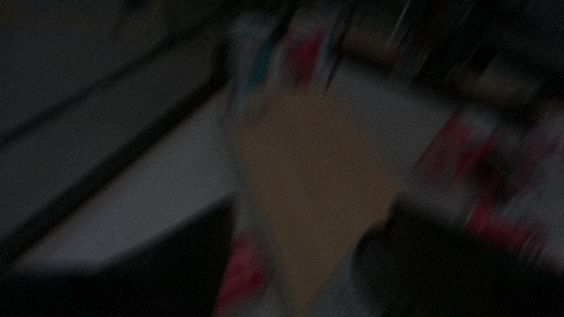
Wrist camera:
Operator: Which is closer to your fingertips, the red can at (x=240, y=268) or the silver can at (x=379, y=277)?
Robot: The silver can
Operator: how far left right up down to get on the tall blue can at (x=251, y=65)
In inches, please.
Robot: Left 2.1 inches, then up 1.8 inches
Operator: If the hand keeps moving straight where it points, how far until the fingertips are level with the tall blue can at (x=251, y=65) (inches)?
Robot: 10.9 inches
